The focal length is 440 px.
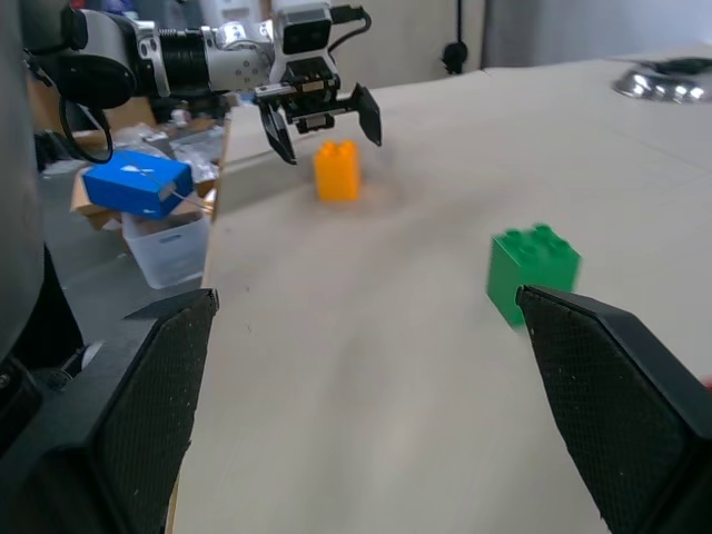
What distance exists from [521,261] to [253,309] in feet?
0.54

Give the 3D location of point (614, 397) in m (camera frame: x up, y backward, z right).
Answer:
(-0.021, -0.068, 0.042)

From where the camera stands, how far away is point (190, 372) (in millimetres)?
85

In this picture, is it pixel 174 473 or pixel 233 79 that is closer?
pixel 174 473

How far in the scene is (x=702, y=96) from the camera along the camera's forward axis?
51.5 cm

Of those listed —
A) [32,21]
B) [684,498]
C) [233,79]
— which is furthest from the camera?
[233,79]

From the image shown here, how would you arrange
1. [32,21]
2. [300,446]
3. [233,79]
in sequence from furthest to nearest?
[233,79] → [32,21] → [300,446]

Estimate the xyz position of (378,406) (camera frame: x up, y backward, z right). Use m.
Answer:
(-0.067, -0.209, 0.014)

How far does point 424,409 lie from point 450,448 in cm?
2.3

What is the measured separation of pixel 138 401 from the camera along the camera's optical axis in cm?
6.3

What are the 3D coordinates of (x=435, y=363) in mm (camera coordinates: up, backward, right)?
(-50, -227, 45)

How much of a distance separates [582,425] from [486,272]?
21.7 cm

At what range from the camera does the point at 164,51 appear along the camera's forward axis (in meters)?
0.40

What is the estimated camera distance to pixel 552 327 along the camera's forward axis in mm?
89

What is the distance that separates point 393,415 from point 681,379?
15.4 centimetres

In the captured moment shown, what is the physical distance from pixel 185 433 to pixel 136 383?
0.02 m

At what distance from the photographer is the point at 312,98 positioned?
0.41 metres

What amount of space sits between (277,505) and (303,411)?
4.6cm

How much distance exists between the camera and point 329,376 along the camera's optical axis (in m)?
0.23

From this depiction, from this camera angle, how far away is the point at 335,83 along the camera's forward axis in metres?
0.40

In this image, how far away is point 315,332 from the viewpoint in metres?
0.26

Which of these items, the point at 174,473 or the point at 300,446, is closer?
the point at 174,473
